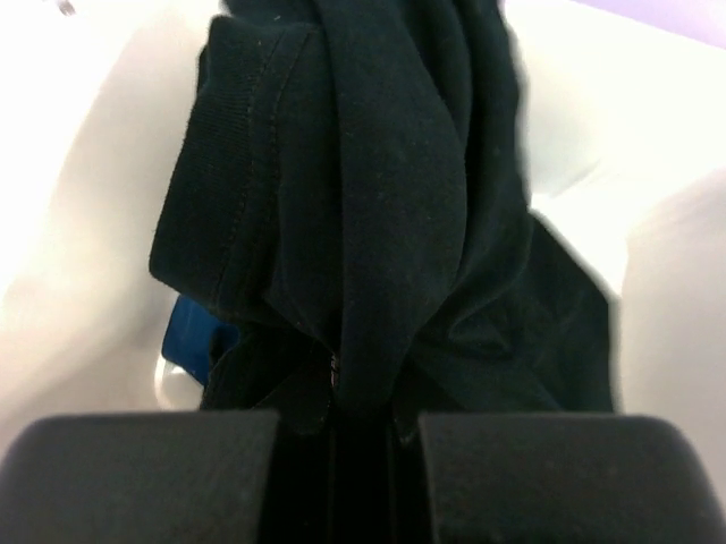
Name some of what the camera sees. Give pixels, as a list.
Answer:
- t-shirt (386, 204)

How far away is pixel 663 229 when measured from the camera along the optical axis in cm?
26.7

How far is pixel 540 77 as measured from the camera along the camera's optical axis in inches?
8.44

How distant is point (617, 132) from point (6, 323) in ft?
0.969

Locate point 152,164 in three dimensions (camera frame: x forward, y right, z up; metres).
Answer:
(0.234, -0.114, 0.059)

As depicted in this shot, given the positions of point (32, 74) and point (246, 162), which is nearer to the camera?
point (246, 162)

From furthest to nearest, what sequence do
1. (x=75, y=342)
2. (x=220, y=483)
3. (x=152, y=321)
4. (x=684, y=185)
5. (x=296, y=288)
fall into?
1. (x=152, y=321)
2. (x=684, y=185)
3. (x=75, y=342)
4. (x=296, y=288)
5. (x=220, y=483)

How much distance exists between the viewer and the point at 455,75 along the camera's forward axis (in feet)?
0.459

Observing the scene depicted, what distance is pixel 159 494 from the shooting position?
0.098ft

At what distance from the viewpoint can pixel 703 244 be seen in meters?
0.244

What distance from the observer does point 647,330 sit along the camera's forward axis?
0.271m

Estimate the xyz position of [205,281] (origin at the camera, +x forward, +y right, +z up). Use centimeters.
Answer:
(11.9, -4.3, -0.1)

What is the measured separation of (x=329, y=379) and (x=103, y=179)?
0.571 feet

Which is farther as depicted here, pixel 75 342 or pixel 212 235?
pixel 75 342

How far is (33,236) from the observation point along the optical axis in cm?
18.0

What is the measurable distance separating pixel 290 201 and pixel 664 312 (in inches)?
9.84

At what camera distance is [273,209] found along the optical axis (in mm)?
117

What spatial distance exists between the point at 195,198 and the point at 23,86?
350 millimetres
